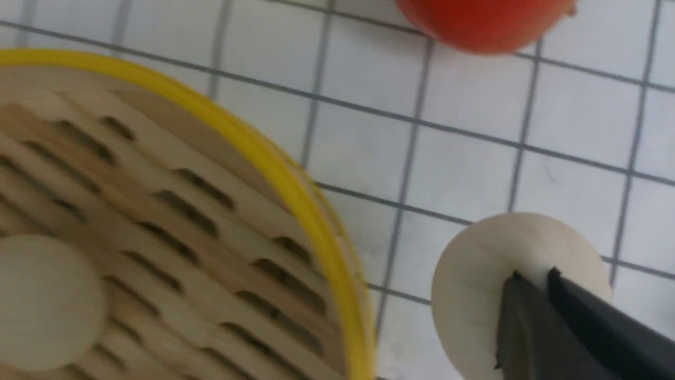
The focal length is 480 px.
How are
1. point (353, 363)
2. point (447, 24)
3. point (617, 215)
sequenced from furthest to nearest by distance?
point (617, 215) → point (447, 24) → point (353, 363)

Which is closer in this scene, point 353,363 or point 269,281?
point 353,363

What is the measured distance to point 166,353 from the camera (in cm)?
19.7

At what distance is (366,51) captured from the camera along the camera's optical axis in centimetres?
22.1

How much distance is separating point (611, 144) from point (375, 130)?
0.104 m

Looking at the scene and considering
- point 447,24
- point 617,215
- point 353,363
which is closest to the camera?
point 353,363

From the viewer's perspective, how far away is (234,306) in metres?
0.196

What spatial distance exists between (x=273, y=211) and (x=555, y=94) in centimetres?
13.5

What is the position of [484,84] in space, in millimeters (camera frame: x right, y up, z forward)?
(62, 52, 217)

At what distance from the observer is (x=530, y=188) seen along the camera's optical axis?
214 mm

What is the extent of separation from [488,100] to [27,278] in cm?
19.7

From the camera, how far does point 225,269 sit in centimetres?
19.7

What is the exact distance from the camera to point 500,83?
0.217 m

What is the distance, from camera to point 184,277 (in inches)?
7.78

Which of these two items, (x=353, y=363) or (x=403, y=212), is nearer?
(x=353, y=363)

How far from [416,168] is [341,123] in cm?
4.0

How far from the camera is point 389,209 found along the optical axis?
21.9 cm

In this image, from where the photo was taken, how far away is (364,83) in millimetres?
221

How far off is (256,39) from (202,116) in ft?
0.272

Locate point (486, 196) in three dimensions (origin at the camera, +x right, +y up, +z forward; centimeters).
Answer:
(6.3, 0.1, 21.6)

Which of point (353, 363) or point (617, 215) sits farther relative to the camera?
point (617, 215)

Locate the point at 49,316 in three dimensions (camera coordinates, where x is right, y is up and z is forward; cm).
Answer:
(-10.8, -4.3, 17.4)

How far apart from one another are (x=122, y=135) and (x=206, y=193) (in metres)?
0.044
